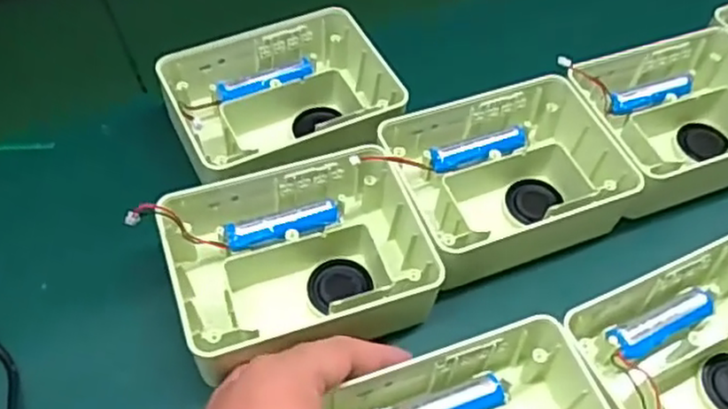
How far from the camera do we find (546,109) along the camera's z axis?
480 mm

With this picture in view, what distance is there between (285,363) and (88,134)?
0.28m

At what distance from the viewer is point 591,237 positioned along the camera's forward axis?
454 millimetres

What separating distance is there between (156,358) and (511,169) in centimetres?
24.8

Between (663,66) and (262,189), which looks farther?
(663,66)

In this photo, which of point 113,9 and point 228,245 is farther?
point 113,9

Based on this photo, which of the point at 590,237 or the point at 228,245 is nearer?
the point at 228,245

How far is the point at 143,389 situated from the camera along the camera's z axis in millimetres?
395

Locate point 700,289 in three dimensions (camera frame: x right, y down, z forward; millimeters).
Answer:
(200, 50, 416)

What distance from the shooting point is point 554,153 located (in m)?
0.46

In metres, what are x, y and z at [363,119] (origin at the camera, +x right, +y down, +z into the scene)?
(0.000, -0.055, 0.452)

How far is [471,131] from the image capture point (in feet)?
1.56

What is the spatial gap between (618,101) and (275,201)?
25.2 cm

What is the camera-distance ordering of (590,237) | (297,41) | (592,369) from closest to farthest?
(592,369) < (590,237) < (297,41)

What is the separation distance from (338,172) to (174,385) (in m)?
0.16

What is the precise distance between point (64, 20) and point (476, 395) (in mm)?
443

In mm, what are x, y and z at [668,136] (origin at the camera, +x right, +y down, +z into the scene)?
(220, -49, 505)

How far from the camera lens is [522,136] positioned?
47.1 cm

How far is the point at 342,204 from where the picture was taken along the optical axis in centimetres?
43.0

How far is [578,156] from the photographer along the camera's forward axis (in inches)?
18.35

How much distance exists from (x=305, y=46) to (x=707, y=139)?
11.64 inches

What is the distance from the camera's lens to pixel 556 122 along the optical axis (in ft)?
1.62

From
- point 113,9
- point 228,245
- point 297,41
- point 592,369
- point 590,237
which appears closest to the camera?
point 592,369
